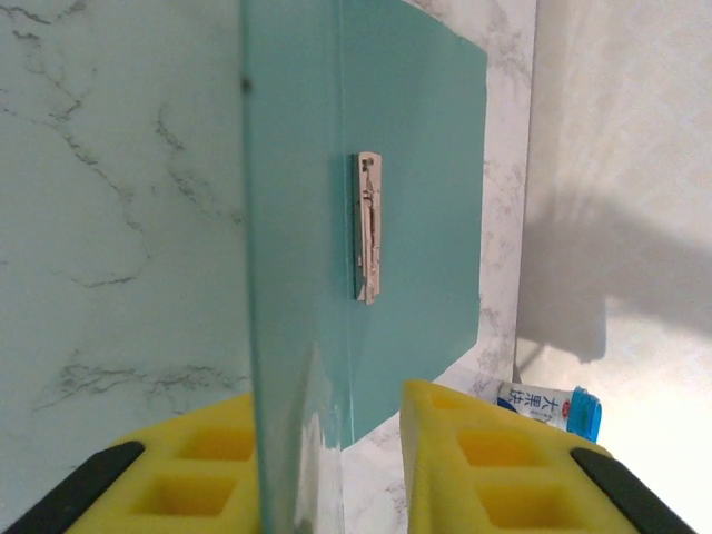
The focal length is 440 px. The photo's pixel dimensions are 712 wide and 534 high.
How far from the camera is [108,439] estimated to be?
17.1cm

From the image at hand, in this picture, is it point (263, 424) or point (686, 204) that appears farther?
point (686, 204)

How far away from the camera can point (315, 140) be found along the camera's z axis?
0.246m

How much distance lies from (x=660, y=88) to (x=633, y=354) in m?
0.347

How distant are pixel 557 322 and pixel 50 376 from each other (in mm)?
646

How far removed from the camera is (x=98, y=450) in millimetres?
168

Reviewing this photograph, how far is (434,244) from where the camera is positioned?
379 mm

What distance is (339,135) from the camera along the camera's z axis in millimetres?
264

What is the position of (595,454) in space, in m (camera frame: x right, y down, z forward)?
(0.035, 0.027, 0.062)

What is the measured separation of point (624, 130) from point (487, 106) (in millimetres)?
243

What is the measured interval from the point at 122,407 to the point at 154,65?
137 mm

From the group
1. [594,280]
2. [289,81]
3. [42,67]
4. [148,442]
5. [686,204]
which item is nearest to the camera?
[148,442]

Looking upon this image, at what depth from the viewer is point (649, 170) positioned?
55.3 cm

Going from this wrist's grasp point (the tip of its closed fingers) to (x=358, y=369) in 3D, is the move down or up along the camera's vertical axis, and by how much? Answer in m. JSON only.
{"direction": "down", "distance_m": 0.044}

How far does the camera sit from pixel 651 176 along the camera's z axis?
55.2 centimetres

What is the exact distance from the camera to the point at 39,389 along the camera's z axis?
0.491ft

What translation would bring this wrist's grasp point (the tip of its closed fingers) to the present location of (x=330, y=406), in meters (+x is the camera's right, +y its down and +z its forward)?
(-0.016, 0.062, 0.187)

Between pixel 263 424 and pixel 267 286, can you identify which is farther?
pixel 267 286

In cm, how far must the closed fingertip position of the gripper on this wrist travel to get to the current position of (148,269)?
12.1

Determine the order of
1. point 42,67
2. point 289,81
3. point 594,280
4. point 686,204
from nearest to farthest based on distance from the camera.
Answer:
point 42,67
point 289,81
point 686,204
point 594,280

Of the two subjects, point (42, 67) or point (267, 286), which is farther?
point (267, 286)

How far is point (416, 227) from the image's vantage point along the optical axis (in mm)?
351

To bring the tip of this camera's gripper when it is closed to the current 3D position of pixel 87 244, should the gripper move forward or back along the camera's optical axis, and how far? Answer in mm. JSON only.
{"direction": "forward", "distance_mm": 63}

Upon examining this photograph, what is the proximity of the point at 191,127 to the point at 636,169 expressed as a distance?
57.8 cm

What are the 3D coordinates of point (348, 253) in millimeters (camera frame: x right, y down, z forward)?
(-4, -8, 284)

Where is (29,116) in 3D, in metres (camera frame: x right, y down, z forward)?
(-0.106, -0.048, 0.140)

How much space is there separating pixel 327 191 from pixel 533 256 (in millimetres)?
488
